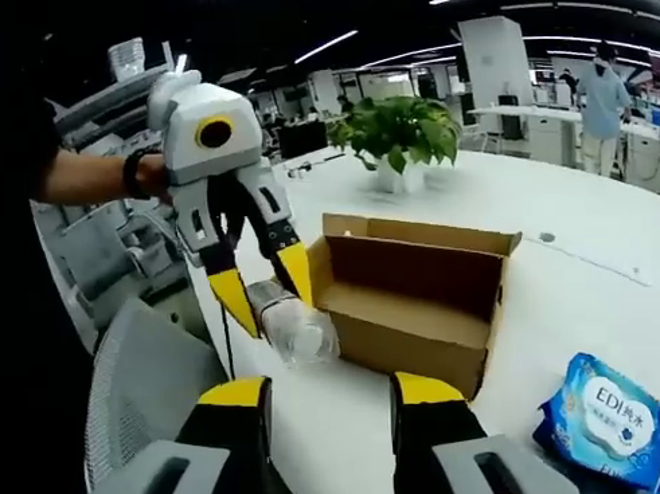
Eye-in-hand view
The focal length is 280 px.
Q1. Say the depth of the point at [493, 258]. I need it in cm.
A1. 31.1

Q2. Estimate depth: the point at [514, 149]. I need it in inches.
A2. 129.2

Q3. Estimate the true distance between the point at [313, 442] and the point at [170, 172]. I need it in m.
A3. 0.289

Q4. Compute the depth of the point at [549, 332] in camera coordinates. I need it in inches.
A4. 10.9

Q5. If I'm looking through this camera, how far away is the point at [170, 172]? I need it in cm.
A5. 17.9

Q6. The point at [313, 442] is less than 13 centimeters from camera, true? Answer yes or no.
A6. No.

